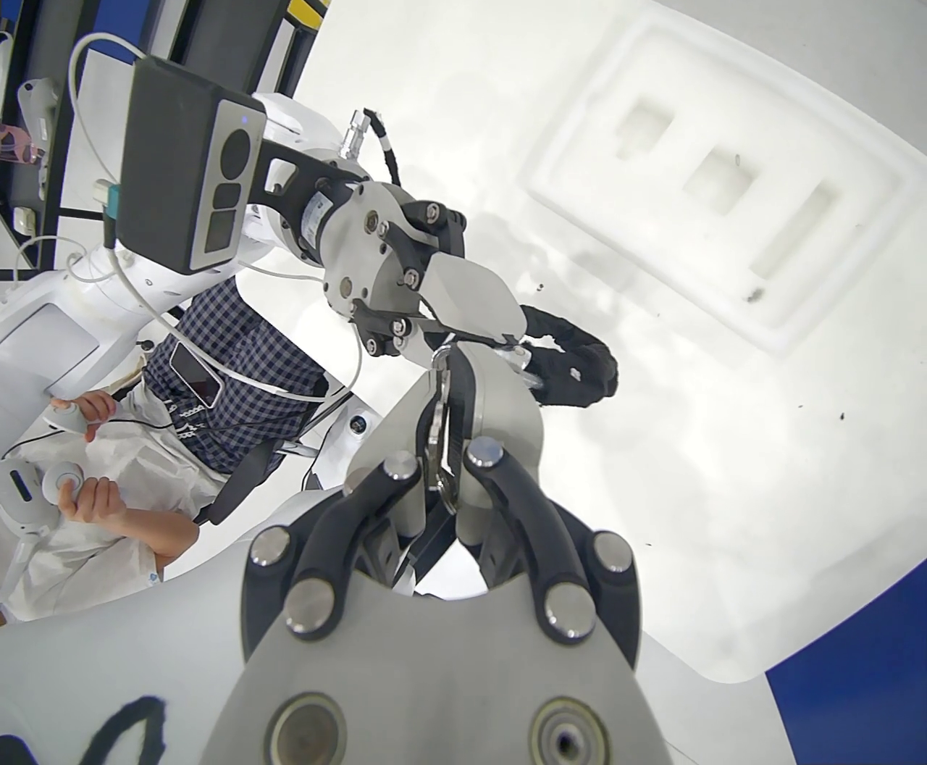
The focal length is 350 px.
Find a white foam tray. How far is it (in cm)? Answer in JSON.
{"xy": [723, 195], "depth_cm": 31.5}
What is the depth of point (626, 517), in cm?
43.7
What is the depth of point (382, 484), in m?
0.081
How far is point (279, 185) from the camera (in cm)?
20.6
